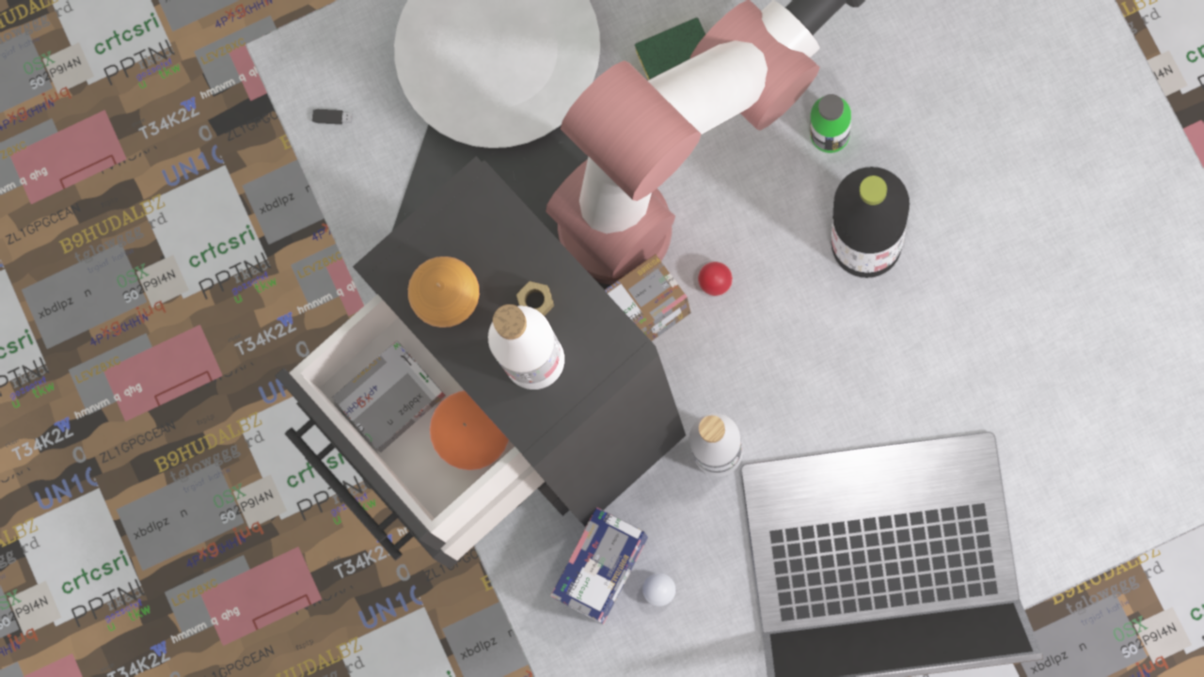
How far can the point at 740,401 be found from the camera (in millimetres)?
3279

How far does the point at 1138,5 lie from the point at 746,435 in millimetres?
1132

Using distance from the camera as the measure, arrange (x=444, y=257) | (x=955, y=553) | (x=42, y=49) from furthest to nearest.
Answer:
(x=42, y=49) → (x=955, y=553) → (x=444, y=257)

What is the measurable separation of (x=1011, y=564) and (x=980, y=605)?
6.2cm

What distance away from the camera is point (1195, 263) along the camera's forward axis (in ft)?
10.713

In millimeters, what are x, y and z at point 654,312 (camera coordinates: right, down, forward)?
(63, -31, 3188)

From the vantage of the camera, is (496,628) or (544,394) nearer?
(544,394)

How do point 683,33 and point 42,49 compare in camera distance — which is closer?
point 683,33

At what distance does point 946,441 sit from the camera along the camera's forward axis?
324.0 cm

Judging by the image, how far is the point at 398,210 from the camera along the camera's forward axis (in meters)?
3.351

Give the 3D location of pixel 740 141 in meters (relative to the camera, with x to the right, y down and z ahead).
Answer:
(0.174, -0.247, 3.332)

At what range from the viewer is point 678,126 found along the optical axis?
2937 mm

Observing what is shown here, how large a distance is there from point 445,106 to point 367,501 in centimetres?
81.4

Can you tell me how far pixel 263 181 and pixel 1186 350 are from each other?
58.35 inches

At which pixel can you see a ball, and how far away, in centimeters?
[658,590], 320.9 centimeters

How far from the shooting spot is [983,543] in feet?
10.552

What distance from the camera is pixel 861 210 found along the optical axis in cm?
302.7

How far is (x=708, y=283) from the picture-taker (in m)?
3.266
